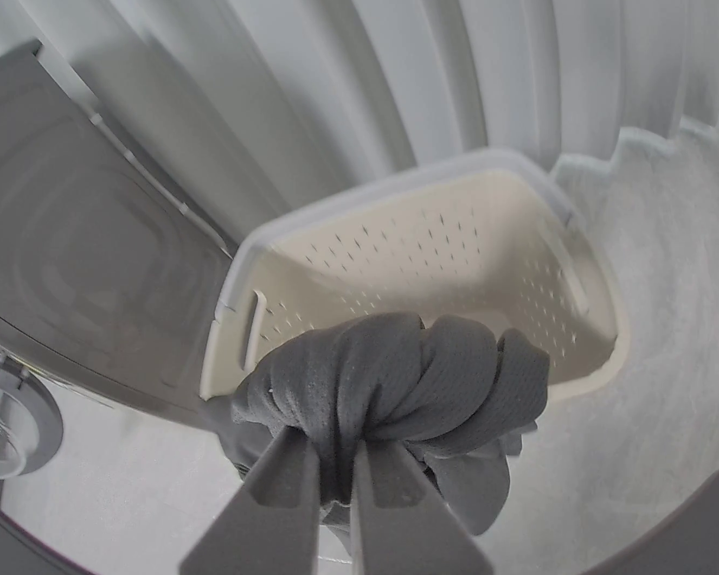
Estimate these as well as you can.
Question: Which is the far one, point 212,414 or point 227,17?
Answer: point 227,17

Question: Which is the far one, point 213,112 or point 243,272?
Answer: point 213,112

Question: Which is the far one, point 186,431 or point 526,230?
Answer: point 186,431

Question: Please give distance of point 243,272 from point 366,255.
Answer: 0.177m

